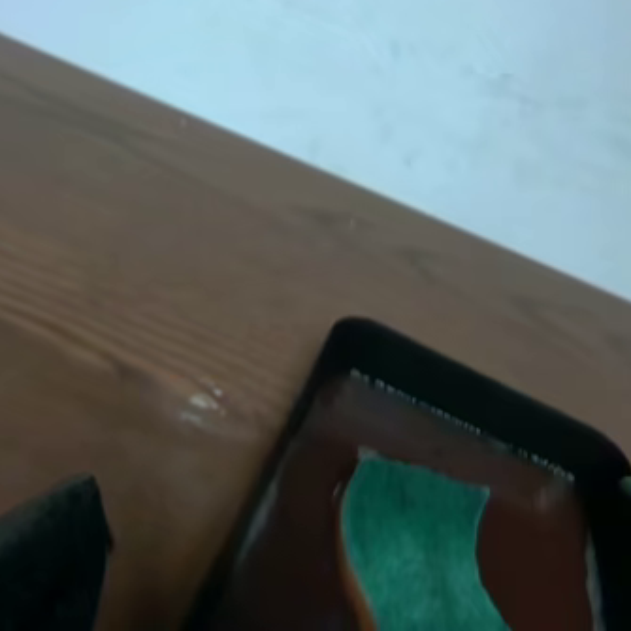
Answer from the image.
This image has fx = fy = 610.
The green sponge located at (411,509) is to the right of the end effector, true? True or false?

true

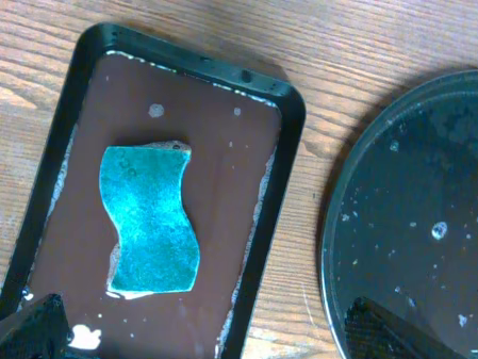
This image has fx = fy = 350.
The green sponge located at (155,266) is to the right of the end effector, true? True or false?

false

